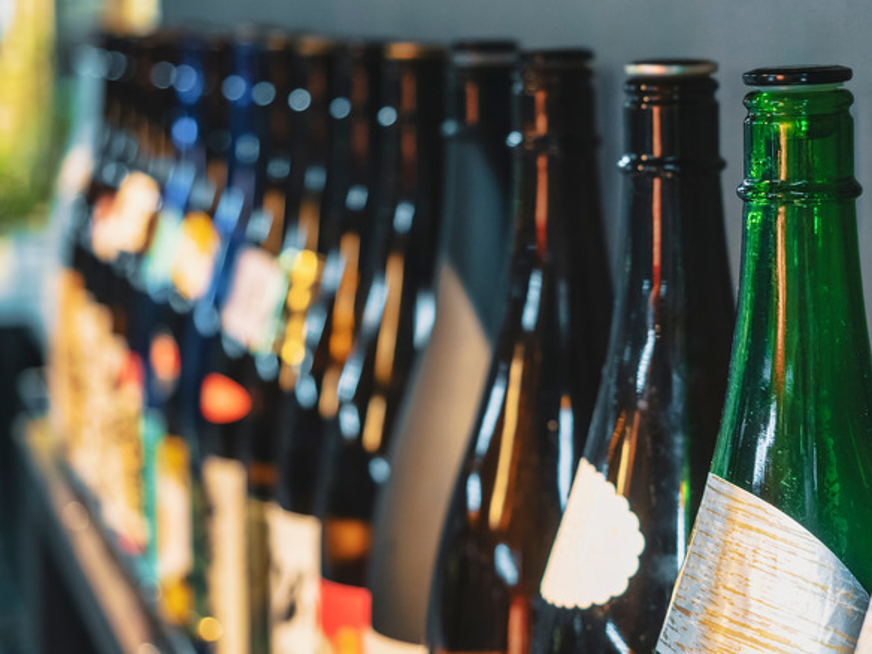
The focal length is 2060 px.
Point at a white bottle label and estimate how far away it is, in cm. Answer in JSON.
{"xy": [593, 544], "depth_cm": 70.4}
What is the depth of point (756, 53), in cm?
76.8
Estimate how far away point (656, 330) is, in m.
0.691
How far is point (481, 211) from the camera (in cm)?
92.9
